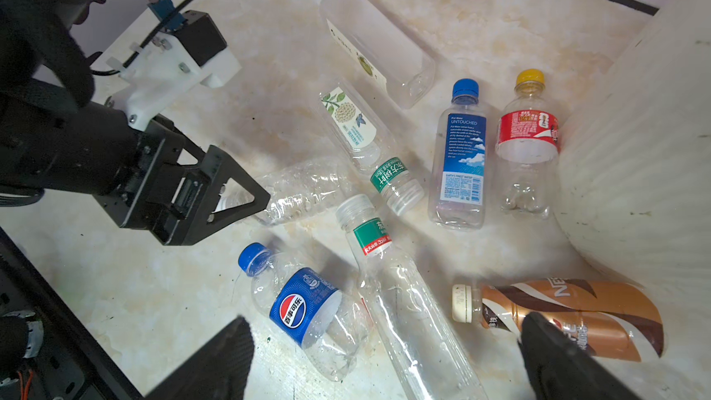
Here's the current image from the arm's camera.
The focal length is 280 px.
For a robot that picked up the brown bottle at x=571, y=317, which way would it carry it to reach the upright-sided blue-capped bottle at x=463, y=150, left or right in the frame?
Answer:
Left.
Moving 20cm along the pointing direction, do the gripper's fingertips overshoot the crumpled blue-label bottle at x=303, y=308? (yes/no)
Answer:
Yes.
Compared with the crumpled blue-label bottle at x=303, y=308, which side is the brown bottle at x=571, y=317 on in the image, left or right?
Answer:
Right.
